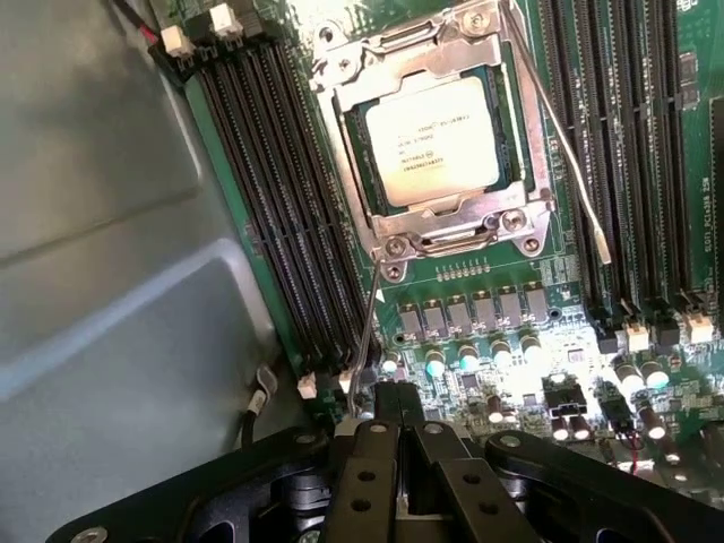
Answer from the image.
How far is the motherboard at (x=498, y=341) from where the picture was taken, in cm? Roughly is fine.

19 cm

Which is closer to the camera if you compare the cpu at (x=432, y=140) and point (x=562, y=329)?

the cpu at (x=432, y=140)

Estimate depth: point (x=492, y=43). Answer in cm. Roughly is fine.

15 cm

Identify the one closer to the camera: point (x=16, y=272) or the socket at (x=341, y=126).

point (x=16, y=272)

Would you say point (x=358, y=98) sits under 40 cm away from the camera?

yes

